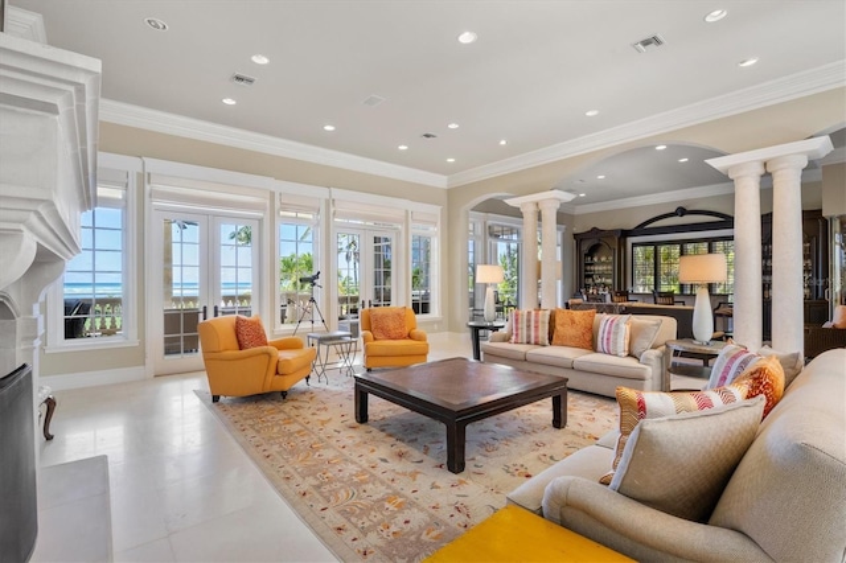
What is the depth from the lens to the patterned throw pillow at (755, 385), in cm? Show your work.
Opposite edges: (746, 398), (781, 365)
Actual span across the view ≈ 19.3 cm
Span in pixels = sqrt((781 - 746)^2 + (398 - 365)^2) = 48 px
Focal length ≈ 420 px
Distance from the camera = focal length * actual span / span in pixels = 420 * 19.3 / 48 = 168.9 cm
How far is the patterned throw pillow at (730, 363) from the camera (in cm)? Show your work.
Opposite edges: (706, 388), (749, 349)
Actual span across the view ≈ 29.3 cm
Span in pixels = sqrt((749 - 706)^2 + (388 - 349)^2) = 58 px
Distance from the camera = focal length * actual span / span in pixels = 420 * 29.3 / 58 = 212.2 cm
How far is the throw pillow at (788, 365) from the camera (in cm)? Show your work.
Opposite edges: (762, 346), (791, 382)
Actual span across the view ≈ 23.8 cm
Span in pixels = sqrt((791 - 762)^2 + (382 - 346)^2) = 46 px
Distance from the camera = focal length * actual span / span in pixels = 420 * 23.8 / 46 = 217.3 cm
